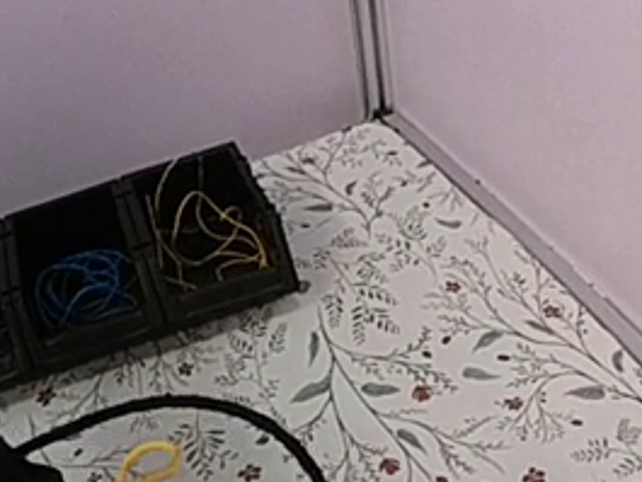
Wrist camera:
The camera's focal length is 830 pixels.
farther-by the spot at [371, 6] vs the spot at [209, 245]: 14.6 cm.
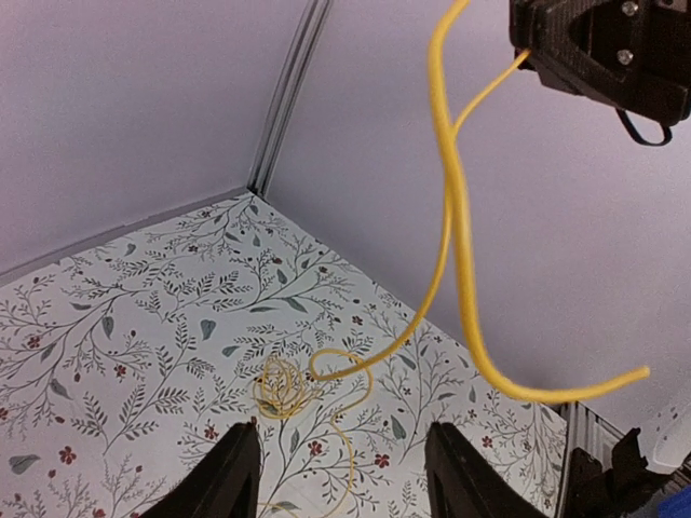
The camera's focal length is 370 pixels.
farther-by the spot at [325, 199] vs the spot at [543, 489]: 29.6 cm.
